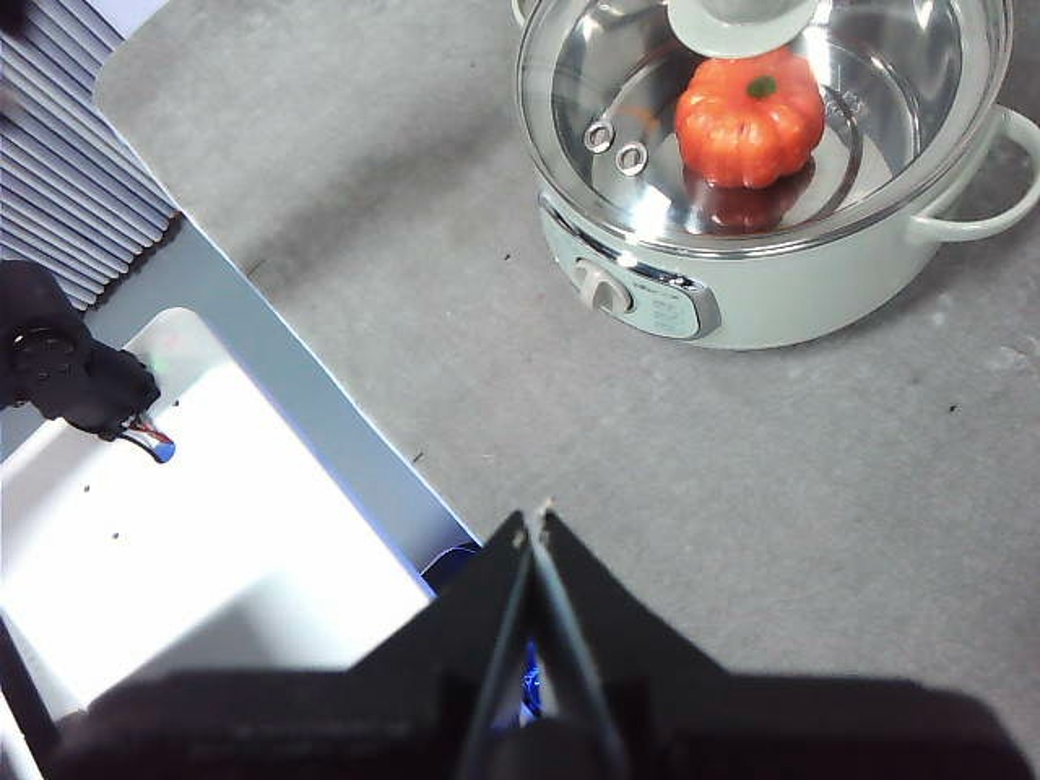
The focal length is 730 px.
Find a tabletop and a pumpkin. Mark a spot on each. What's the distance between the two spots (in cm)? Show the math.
Tabletop: at (489, 213), depth ≈ 54.4 cm
Pumpkin: at (748, 122), depth ≈ 39.5 cm
Offset across the image ≈ 14.8 cm
Depth offset = 54.4 − 39.5 = 14.9 cm
Distance = √(offset across the image² + depth offset²) = √(14.8² + 14.9²) = 21.0 cm
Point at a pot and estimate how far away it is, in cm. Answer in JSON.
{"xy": [780, 299], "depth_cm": 37.0}
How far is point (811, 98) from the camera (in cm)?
39.3
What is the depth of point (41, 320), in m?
0.506
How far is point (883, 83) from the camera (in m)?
0.423
